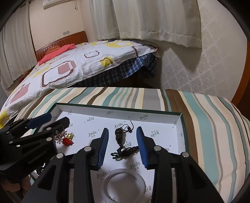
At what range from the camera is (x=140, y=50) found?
2.070 feet

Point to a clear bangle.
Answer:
[123,184]

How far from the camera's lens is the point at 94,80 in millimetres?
587

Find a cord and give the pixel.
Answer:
(119, 138)

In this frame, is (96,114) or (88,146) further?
(96,114)

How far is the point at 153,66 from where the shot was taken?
795mm

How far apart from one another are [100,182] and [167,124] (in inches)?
6.84

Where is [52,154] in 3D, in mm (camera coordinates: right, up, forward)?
(-75, -52, 75)

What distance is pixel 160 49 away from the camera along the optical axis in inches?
25.87

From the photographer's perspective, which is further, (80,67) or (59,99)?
(80,67)

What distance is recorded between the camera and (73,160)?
6.1 centimetres

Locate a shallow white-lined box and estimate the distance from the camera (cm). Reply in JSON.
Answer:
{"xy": [178, 123], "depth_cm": 17.1}

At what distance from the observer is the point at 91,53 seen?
625 millimetres

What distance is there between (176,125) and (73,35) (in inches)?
107.69

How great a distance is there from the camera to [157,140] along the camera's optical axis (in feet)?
0.549

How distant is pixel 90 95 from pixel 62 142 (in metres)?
0.187

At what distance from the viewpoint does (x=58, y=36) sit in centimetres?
148.9

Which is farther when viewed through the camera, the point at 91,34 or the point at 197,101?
the point at 91,34

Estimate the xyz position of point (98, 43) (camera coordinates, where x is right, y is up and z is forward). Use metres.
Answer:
(-0.312, 0.844, 1.044)

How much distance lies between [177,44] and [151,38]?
0.677 ft
